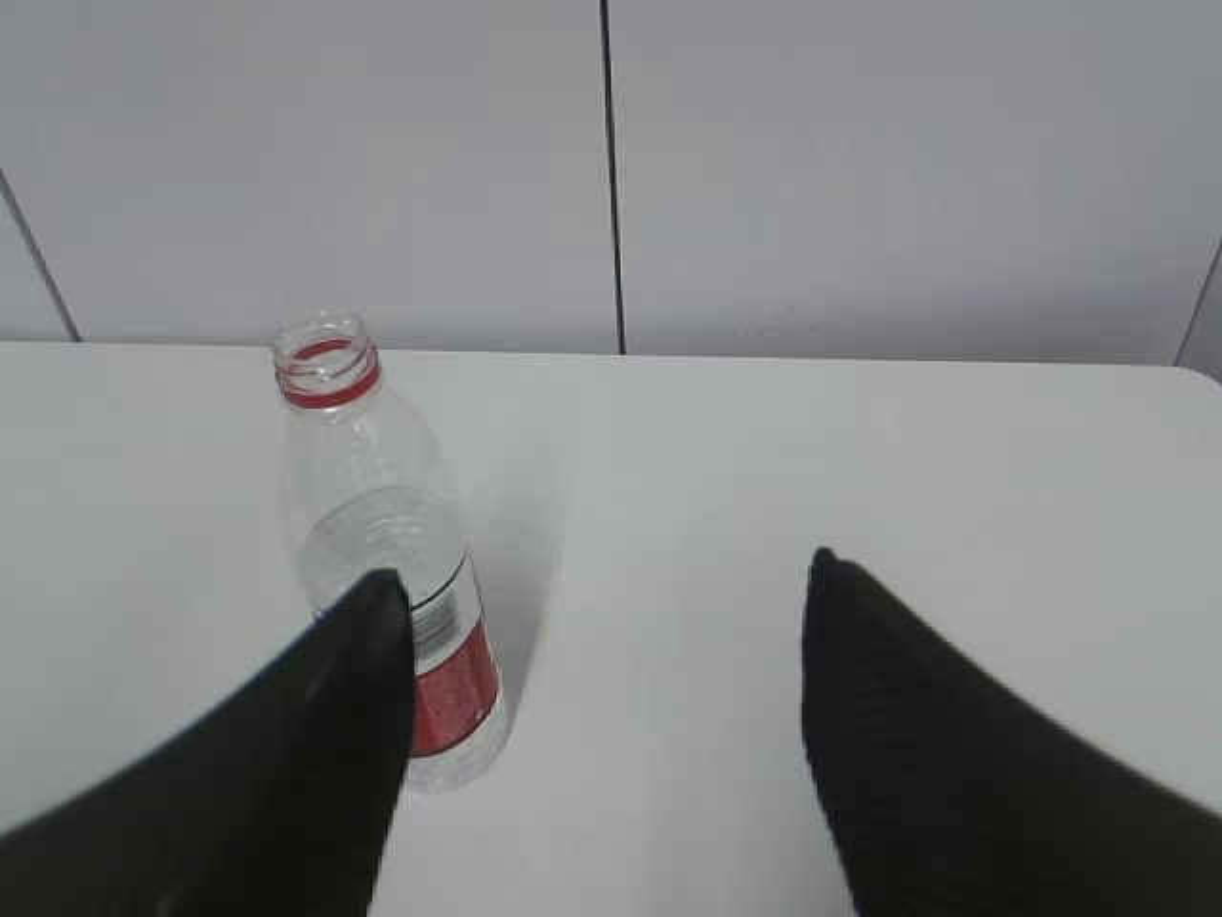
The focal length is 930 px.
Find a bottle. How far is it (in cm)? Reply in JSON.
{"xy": [373, 518], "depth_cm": 30.5}
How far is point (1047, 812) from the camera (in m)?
0.070
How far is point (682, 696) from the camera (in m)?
0.440
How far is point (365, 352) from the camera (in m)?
0.288
